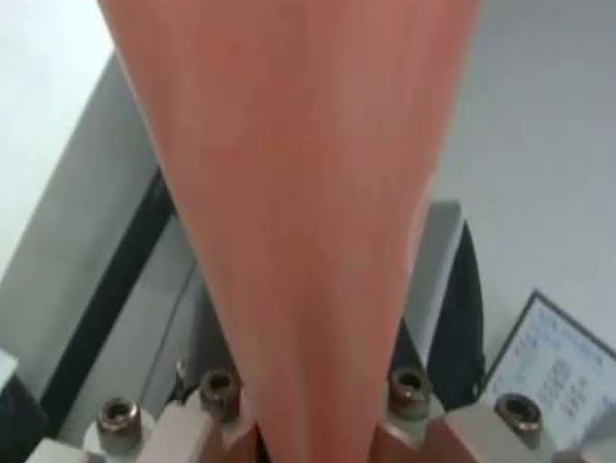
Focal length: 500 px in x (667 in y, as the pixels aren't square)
more distant: point (x=22, y=54) or point (x=125, y=225): point (x=125, y=225)
point (x=33, y=318) to point (x=7, y=194) straight line: 174 millimeters
distance camera to point (x=8, y=24): 791 millimeters
distance from camera to point (x=54, y=98): 754 millimeters
point (x=7, y=194) observed depth: 752 millimeters
line length point (x=168, y=303) to point (x=22, y=54): 466 millimeters
farther from viewpoint point (x=33, y=318) vs point (x=168, y=303): point (x=168, y=303)
point (x=54, y=98) to point (x=8, y=24) dist: 148 millimeters
